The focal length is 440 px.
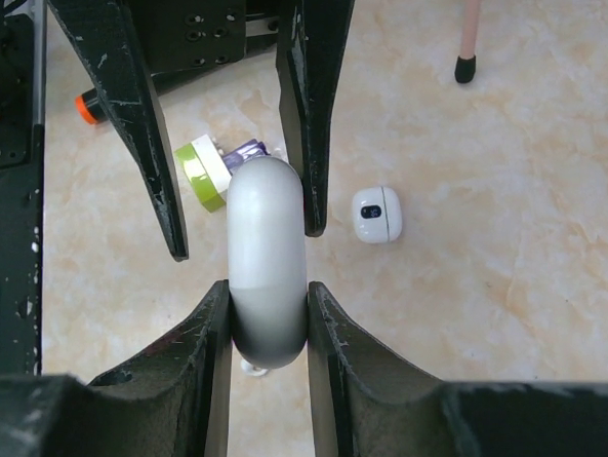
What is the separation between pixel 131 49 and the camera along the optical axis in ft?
0.389

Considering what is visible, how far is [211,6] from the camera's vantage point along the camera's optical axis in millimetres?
150

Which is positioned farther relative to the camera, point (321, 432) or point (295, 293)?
point (295, 293)

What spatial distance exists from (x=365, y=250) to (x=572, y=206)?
199mm

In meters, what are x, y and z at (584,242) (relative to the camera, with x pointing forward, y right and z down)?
(0.418, 0.259, 0.013)

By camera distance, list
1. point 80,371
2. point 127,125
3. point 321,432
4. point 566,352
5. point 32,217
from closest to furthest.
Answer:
point 321,432
point 127,125
point 566,352
point 80,371
point 32,217

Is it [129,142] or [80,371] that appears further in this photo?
[80,371]

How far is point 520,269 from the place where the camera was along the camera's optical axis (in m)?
0.416

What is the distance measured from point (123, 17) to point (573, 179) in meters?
0.442

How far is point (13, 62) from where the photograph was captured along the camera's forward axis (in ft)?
1.646

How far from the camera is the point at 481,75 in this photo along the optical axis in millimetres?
468

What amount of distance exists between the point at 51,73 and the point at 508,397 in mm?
605

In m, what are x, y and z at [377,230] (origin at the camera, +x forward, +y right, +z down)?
(0.413, 0.067, 0.002)

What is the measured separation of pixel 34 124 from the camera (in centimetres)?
49.3

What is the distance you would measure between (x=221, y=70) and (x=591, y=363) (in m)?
0.462

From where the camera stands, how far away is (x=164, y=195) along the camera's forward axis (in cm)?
13.4

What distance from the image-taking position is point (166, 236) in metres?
0.141

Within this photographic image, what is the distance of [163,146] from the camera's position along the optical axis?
133mm

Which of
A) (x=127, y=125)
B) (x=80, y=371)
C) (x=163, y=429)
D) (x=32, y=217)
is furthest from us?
(x=32, y=217)

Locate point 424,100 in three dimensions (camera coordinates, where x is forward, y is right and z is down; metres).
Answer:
(0.466, 0.125, -0.133)

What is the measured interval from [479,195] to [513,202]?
1.25 inches

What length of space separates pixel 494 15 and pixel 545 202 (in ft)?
0.701

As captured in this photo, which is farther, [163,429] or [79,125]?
[79,125]
